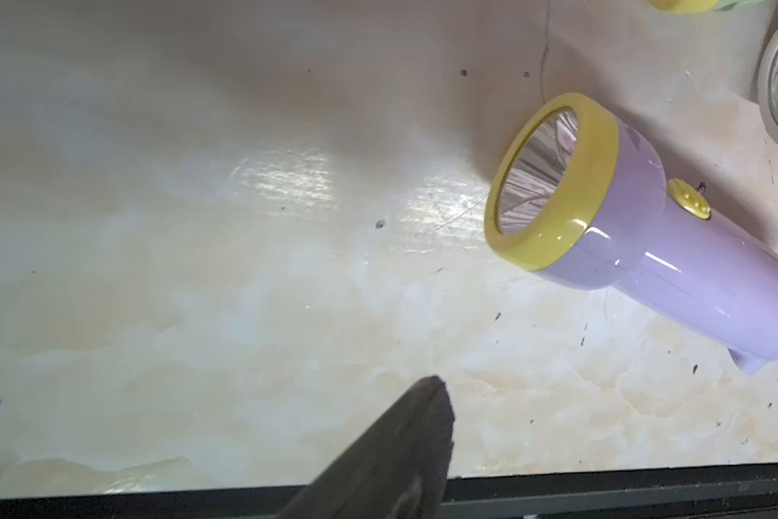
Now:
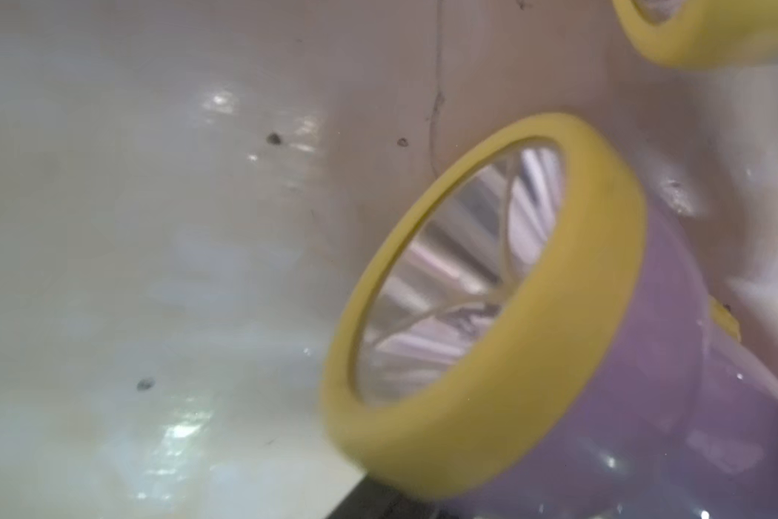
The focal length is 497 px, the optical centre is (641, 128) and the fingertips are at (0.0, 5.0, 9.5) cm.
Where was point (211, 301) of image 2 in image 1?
[419, 169]
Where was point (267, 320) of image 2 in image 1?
[447, 185]
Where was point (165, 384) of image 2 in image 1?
[390, 225]
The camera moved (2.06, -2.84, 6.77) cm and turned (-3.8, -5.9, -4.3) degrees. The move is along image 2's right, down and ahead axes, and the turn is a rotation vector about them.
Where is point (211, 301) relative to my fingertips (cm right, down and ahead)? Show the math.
Match in image 1: (419, 169)
Lens distortion: small
With the camera's turn undone = (419, 169) rotated by (3.8, 5.9, 4.3) degrees = (477, 121)
Parallax in x = 477 - 211 = 266 px
Pixels from centre = 477 - 641 = -164 px
Depth = (focal length * move right - pixels from centre * move ahead) / parallax = (497 * 2.06 - (-164) * 6.77) / 266 = (1023.82 - (-1110.28)) / 266 = 2134.1 / 266 = 8.0 cm
Right of the camera: about -7.0 cm
Down from the camera: about 2.6 cm
From the fingertips = (right, down, depth) - fingertips = (-7.0, 2.6, 8.0) - (0.0, 5.0, 9.5) = (-7.0, -2.4, -1.5) cm
Would the fingertips close on that exact spot? no
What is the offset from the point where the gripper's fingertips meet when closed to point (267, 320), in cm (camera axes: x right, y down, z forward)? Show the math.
Match in image 1: (447, 185)
Lens distortion: small
With the camera's turn undone = (447, 185) rotated by (3.8, 5.9, 4.3) degrees = (502, 138)
Parallax in x = 502 - 267 = 235 px
Pixels from centre = 502 - 641 = -139 px
Depth = (focal length * move right - pixels from centre * move ahead) / parallax = (497 * 2.06 - (-139) * 6.77) / 235 = (1023.82 - (-941.03)) / 235 = 1964.85 / 235 = 8.4 cm
Right of the camera: about -6.3 cm
Down from the camera: about 3.0 cm
From the fingertips = (right, down, depth) - fingertips = (-6.3, 3.0, 8.4) - (0.0, 5.0, 9.5) = (-6.3, -2.0, -1.1) cm
Would the fingertips close on that exact spot? no
